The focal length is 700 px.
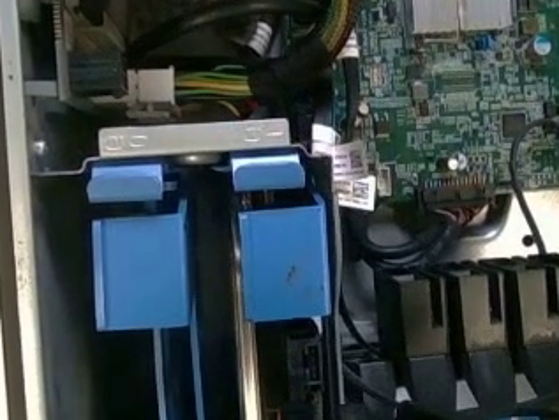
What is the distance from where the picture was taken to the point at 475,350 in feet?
0.761

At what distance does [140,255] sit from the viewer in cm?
15.8

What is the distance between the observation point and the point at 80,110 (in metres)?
0.178

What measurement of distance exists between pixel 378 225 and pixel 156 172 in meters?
0.159

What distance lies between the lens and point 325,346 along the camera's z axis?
17.4cm

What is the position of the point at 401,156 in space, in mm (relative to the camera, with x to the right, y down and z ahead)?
(52, -23, 299)

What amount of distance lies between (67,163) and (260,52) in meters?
0.144

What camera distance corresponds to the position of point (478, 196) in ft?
0.984

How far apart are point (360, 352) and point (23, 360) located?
0.139 m

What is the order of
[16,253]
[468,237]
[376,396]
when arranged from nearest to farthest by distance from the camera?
[16,253] < [376,396] < [468,237]

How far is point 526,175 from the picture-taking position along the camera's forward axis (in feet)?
1.002

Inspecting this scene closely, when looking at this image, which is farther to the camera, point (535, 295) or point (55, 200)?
point (535, 295)

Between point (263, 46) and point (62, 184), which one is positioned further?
point (263, 46)

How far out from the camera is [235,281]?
6.72 inches

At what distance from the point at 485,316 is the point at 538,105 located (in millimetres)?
118

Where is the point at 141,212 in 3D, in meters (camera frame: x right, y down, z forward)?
(-0.032, 0.000, 0.162)

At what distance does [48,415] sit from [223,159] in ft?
0.221

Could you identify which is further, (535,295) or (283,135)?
(535,295)

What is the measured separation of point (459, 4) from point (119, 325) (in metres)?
0.204

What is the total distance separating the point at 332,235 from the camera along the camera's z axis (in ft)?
0.535

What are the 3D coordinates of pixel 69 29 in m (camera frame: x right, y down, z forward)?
(-0.053, -0.046, 0.172)

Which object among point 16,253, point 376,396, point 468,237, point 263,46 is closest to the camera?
point 16,253

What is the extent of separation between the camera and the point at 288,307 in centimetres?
16.3
